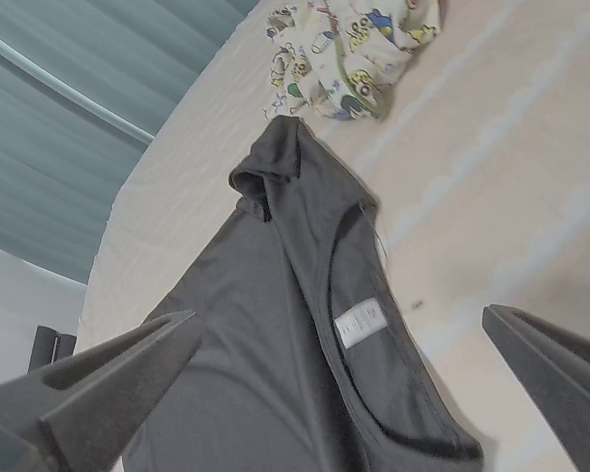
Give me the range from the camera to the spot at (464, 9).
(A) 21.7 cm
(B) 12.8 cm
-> (A) 21.7 cm
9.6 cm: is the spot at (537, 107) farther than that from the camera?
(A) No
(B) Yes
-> (B) Yes
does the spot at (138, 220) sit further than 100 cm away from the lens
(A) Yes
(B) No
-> (B) No
